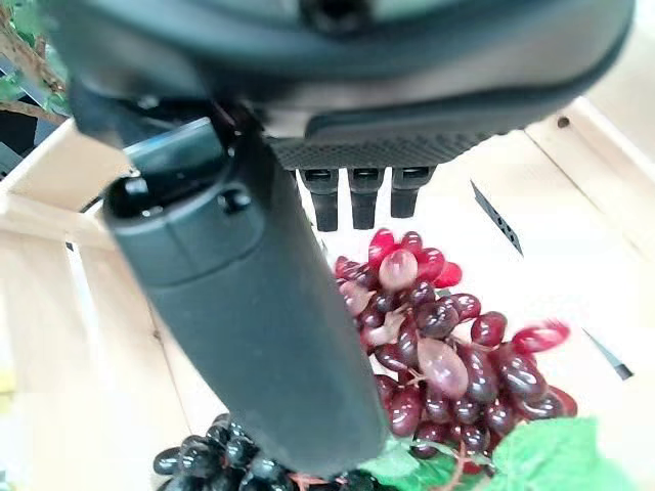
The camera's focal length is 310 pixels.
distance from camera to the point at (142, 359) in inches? 10.0
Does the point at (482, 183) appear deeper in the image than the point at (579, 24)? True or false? true
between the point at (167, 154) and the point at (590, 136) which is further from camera point at (590, 136)
